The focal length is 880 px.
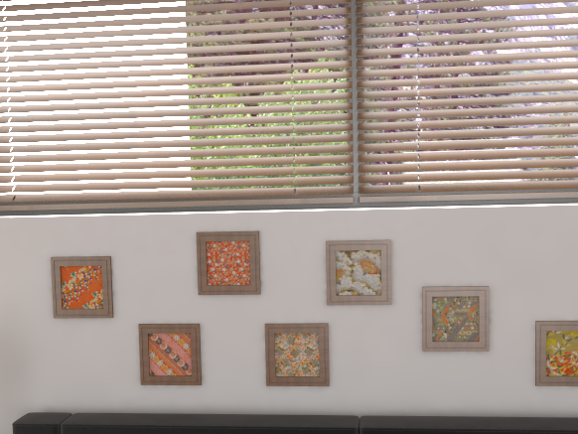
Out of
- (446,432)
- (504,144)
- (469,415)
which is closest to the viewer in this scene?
(446,432)

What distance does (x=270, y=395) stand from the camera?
2.78m

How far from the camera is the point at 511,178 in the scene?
2.95 metres

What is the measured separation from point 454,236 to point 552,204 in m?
0.38

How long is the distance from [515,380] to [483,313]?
23 cm

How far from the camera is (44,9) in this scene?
10.4 feet

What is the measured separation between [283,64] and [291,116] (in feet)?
0.59

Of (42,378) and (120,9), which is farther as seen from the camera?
(120,9)

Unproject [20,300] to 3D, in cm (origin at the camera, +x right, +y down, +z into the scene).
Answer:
(-88, 27, 285)

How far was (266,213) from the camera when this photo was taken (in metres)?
2.76

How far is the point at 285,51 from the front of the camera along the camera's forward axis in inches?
121

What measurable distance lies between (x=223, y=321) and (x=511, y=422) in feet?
3.04

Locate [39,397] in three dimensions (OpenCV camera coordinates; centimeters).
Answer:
(-83, 60, 286)

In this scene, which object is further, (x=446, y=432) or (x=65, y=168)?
(x=65, y=168)

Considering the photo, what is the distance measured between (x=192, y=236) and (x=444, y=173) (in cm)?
88

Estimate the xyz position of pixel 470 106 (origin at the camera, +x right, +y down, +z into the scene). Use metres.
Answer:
(0.61, -0.37, 3.02)

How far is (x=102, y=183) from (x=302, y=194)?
71 cm

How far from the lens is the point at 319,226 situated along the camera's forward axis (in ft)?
9.02

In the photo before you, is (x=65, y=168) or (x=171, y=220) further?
(x=65, y=168)

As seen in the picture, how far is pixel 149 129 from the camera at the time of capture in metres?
3.14

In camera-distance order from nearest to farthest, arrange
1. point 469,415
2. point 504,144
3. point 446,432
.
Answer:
point 446,432
point 469,415
point 504,144

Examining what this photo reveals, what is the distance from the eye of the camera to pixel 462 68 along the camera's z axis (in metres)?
2.97

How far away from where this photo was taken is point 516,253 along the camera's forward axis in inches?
106
